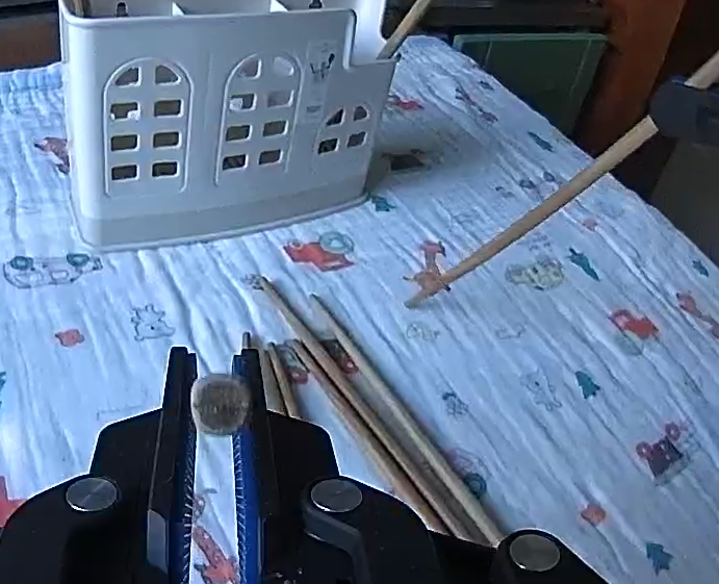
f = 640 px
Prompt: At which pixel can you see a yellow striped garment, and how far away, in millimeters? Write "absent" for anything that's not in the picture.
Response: absent

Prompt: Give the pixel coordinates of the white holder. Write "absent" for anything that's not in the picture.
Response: (226,116)

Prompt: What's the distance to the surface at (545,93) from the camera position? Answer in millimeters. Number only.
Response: 1061

